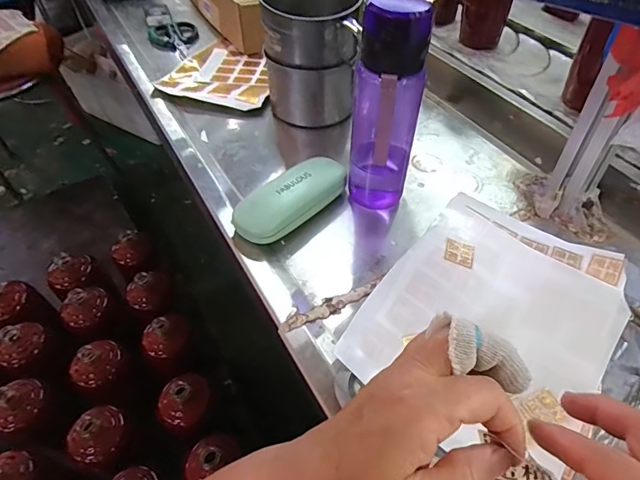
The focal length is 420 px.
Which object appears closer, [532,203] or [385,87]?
[385,87]

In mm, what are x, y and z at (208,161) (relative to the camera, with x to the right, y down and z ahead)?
(-149, -105, 600)

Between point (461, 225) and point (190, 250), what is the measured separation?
1.03m

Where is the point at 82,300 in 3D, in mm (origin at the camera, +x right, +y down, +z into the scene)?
(-370, 98, 694)

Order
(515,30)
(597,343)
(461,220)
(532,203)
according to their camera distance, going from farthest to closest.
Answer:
(515,30), (532,203), (461,220), (597,343)

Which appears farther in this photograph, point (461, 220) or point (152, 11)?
point (152, 11)

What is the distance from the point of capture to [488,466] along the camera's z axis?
0.613 feet

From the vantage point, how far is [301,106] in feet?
2.12

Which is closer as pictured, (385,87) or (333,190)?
(385,87)

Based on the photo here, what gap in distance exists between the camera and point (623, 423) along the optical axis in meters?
0.20

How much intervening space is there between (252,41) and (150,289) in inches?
18.97

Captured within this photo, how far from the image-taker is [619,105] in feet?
1.29

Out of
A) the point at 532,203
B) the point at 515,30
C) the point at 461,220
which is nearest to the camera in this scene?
the point at 461,220

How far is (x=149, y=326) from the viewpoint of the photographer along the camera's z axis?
657mm

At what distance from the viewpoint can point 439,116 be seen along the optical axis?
68.8 cm

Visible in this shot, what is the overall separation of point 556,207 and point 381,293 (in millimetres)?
277

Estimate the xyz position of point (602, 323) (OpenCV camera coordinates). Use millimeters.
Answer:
(287, 85, 403)

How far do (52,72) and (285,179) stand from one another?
126.3cm

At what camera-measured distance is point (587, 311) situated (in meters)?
0.41

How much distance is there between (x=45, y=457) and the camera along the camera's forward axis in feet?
2.23

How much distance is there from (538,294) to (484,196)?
174 mm

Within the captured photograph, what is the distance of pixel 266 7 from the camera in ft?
1.87

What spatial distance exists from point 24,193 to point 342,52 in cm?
139.1
